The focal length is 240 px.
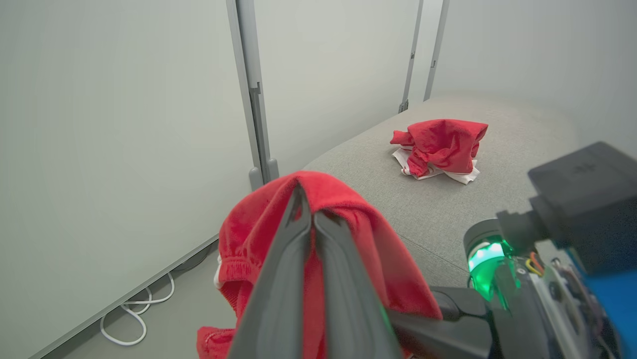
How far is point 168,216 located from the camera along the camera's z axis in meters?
0.631

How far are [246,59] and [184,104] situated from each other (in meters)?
0.213

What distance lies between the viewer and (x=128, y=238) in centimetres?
56.9

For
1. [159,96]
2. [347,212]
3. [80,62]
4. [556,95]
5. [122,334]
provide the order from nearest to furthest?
[347,212] < [80,62] < [159,96] < [122,334] < [556,95]

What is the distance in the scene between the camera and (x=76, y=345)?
56.3 cm

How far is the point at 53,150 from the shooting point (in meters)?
0.415

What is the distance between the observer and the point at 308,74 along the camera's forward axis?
2.764 ft

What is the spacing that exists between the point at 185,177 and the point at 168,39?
1.068ft

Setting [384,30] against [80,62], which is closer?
[80,62]

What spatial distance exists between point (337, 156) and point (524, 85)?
1063 mm

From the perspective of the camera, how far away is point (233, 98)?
0.667 meters

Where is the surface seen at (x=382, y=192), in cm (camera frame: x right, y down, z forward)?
(12.8, 4.0, 48.5)

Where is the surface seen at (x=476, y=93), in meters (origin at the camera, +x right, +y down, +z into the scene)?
(0.761, -0.384, 1.154)

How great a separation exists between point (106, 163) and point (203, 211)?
0.279m

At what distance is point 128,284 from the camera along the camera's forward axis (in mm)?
602

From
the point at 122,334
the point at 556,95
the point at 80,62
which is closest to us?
the point at 80,62

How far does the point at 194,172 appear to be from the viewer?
648 millimetres

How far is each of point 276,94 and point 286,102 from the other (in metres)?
0.049

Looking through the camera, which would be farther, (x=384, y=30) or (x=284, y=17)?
(x=384, y=30)

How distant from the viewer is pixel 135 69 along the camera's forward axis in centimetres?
47.4

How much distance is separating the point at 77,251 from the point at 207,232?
30.7cm

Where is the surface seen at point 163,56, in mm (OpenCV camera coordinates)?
(-333, -249, 506)

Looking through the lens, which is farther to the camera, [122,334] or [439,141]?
[122,334]
